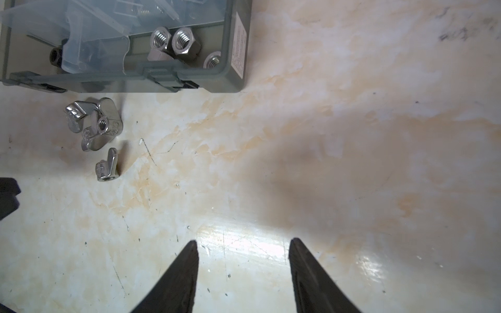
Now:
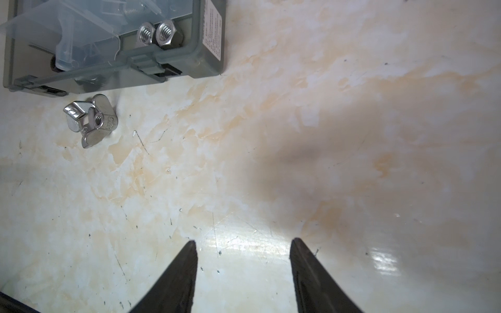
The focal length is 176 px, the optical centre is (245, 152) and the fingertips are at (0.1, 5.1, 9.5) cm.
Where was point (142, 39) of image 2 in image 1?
[157, 45]
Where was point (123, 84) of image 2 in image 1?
[130, 88]
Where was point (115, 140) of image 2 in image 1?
[119, 146]
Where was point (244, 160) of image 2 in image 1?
[260, 183]
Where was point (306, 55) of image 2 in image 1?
[333, 82]
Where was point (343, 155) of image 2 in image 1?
[366, 189]
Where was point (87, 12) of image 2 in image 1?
[97, 10]
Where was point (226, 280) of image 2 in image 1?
[234, 304]
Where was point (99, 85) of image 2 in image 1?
[103, 86]
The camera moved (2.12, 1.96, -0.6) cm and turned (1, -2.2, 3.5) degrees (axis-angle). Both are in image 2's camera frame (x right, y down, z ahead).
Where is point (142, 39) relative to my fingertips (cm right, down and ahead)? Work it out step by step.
Same point in image 1: (157, 45)
Lens distortion: small
With the camera's turn undone = (157, 45) rotated by (-1, 2.2, -3.5) degrees = (160, 56)
Parallax in x = 160 − 142 = 18 px
Pixels from centre = 160 − 245 = -85 px
Depth = (focal length × move right − pixels from centre × move ahead) ÷ parallax = (176 × 2.12 − (-85) × (-0.6)) ÷ 18 = (373.12 − 51) ÷ 18 = 322.12 ÷ 18 = 17.9 cm
Right of the camera ≈ -10.5 cm
Down from the camera ≈ -10.7 cm
From the fingertips = (right, down, depth) − fingertips = (-10.5, -10.7, 17.9) − (0.1, 5.1, 9.5) = (-10.6, -15.8, 8.4) cm
If I closed now, would that point be between the fingertips? no
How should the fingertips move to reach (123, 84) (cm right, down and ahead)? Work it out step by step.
Same point in image 1: (130, 88)
Lens distortion: small
With the camera's turn undone = (130, 88) rotated by (-1, 2.2, -3.5) degrees = (137, 100)
Parallax in y = 100 − 84 = 16 px
Pixels from centre = 100 − 152 = -52 px
Depth = (focal length × move down − pixels from centre × move ahead) ÷ parallax = (176 × 1.96 − (-52) × (-0.6)) ÷ 16 = (344.96 − 31.2) ÷ 16 = 313.76 ÷ 16 = 19.6 cm
Right of the camera ≈ -13.7 cm
Down from the camera ≈ -7.1 cm
From the fingertips = (right, down, depth) − fingertips = (-13.7, -7.1, 19.6) − (0.1, 5.1, 9.5) = (-13.8, -12.2, 10.1) cm
If I closed now, would that point be between the fingertips? no
